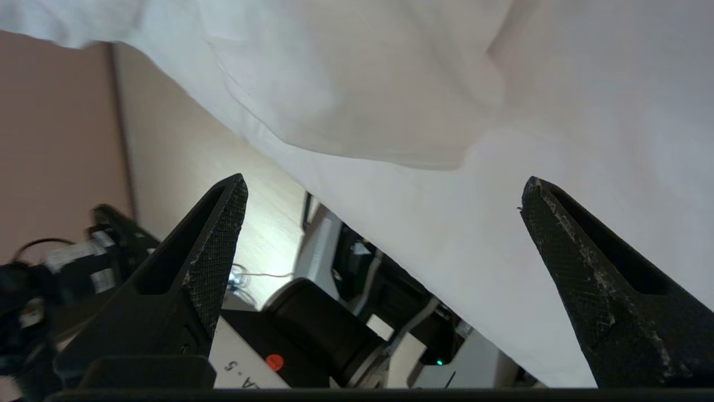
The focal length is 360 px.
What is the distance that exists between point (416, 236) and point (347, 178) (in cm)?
6.6

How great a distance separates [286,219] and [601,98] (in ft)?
4.115

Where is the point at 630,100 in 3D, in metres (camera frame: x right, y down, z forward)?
(0.112, -0.042, 0.147)

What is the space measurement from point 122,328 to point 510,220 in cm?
18.3

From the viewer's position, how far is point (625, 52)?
14.3 cm

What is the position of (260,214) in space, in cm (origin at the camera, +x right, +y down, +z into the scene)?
(-39.0, 4.4, 144.6)

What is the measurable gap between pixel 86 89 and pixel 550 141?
2.209m

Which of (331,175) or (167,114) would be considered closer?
(331,175)

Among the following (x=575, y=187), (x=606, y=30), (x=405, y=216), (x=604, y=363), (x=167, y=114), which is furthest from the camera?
(x=167, y=114)

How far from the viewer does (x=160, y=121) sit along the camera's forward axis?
169.8cm

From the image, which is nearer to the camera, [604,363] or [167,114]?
[604,363]

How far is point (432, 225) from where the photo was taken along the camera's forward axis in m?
0.234

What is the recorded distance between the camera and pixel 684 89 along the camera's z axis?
136 millimetres

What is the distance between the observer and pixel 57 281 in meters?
0.503

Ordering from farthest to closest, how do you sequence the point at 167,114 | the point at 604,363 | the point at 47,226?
the point at 47,226
the point at 167,114
the point at 604,363

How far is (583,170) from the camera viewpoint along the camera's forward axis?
0.545 ft

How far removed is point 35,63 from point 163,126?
1.875 feet

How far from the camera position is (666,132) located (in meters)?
0.144

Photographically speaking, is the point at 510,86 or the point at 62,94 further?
the point at 62,94

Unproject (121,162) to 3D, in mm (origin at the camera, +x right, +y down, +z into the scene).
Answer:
(-1343, -236, 2051)

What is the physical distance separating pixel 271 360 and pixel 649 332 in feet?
1.403

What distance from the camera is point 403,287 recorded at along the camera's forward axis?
77.8 centimetres

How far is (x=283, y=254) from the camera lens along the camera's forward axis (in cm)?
145.0
